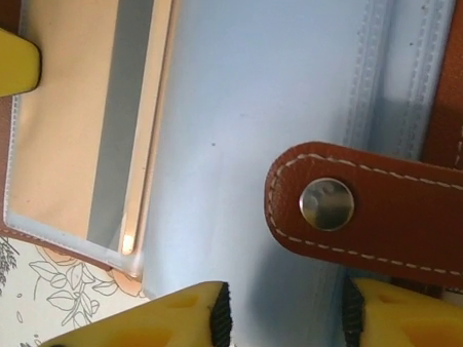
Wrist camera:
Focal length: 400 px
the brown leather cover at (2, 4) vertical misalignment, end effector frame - up by 6 cm
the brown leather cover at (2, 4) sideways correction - left by 10 cm
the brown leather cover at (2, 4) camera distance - 14 cm
